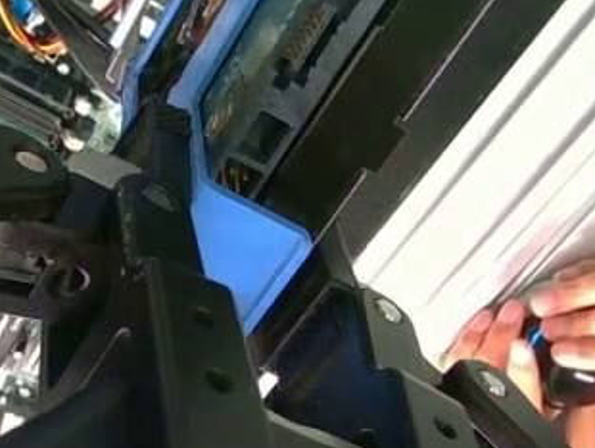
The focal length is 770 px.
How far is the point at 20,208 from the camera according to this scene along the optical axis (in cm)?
10.1

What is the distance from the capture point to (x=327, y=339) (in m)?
0.127

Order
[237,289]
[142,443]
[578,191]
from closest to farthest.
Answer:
[142,443], [237,289], [578,191]

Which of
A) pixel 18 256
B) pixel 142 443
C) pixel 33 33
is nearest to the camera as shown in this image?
pixel 142 443

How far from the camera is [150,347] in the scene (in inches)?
3.15

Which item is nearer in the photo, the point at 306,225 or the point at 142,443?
the point at 142,443

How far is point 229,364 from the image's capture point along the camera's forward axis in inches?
3.26

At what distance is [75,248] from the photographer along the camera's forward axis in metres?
0.106

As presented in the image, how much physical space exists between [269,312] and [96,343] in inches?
1.69

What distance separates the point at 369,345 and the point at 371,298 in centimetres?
1.4

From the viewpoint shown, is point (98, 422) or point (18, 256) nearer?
point (98, 422)

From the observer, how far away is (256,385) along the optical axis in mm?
84

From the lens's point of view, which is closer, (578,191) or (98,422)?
(98,422)

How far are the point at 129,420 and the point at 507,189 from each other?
0.411 metres

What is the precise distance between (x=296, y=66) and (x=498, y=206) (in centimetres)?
35.2

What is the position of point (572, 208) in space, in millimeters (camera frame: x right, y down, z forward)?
(159, -9, 474)

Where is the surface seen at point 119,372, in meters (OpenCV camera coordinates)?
(-0.020, 0.017, 0.085)

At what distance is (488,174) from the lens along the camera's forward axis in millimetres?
455

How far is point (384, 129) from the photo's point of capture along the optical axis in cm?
13.7

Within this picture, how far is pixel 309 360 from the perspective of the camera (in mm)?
128

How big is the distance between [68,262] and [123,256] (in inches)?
0.41

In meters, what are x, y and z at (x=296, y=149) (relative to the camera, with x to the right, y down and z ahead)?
(0.000, -0.013, 0.139)
